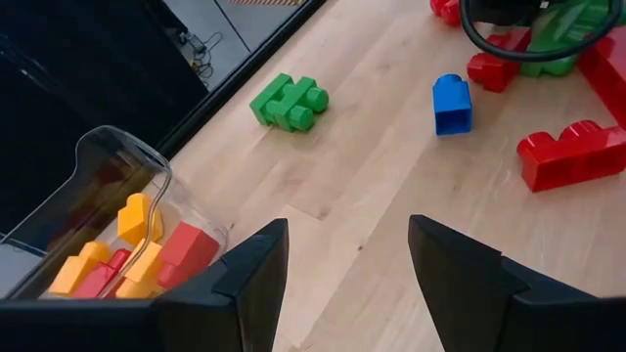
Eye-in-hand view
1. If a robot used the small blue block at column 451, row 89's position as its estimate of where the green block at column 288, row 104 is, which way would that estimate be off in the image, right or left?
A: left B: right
B
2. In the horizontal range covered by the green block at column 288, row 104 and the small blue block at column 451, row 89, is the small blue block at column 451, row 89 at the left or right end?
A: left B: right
B
